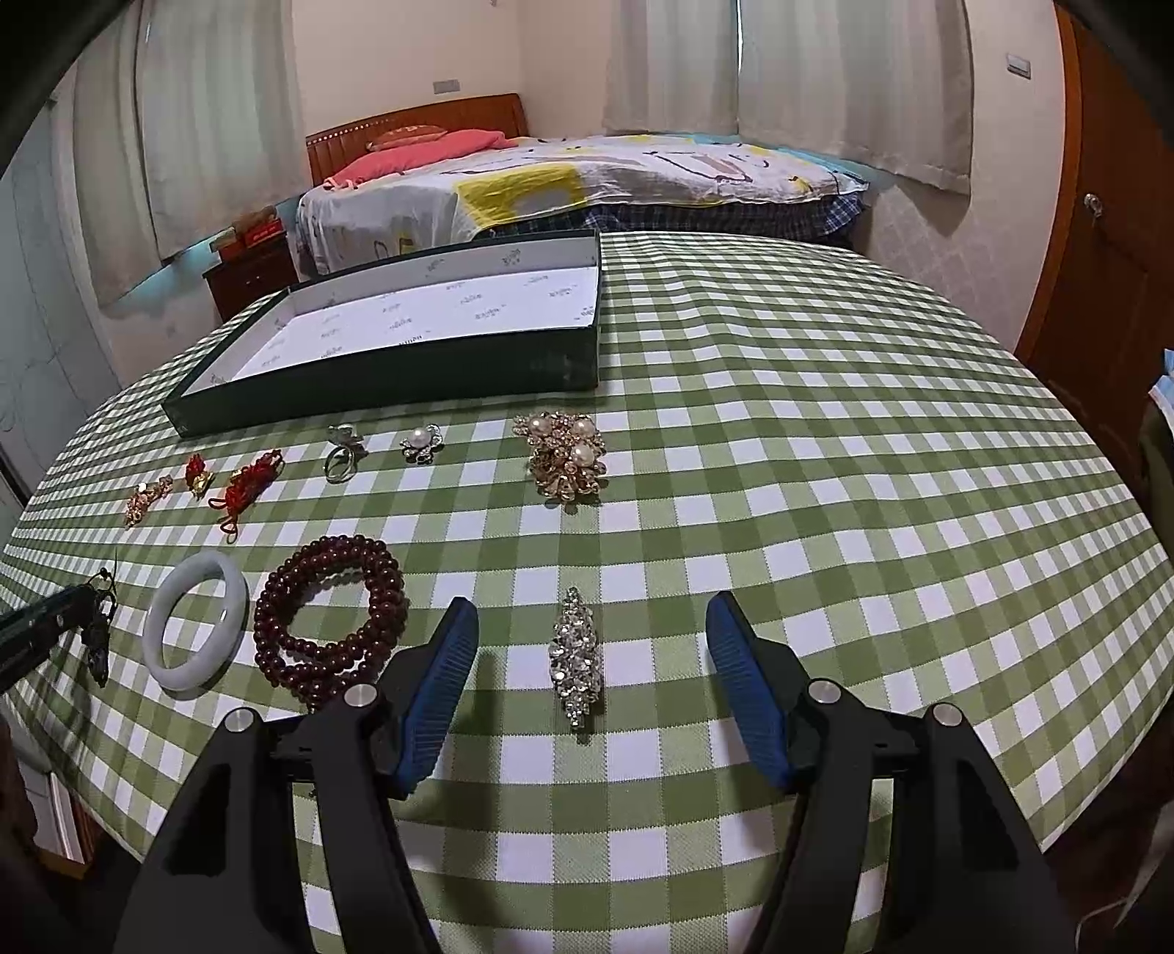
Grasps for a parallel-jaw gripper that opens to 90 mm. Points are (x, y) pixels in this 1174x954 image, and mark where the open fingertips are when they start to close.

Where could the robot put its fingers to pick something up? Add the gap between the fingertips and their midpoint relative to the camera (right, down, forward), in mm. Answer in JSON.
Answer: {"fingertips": [[313, 460], [387, 432]], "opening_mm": 43, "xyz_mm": [-122, -23, 201]}

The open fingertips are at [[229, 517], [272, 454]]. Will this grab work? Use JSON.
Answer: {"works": false, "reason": "slips"}

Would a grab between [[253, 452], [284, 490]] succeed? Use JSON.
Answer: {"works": true}

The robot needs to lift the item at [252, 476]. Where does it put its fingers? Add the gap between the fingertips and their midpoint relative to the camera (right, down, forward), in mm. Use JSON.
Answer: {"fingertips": [[239, 462], [270, 507]], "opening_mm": 64, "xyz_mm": [-180, -5, 189]}

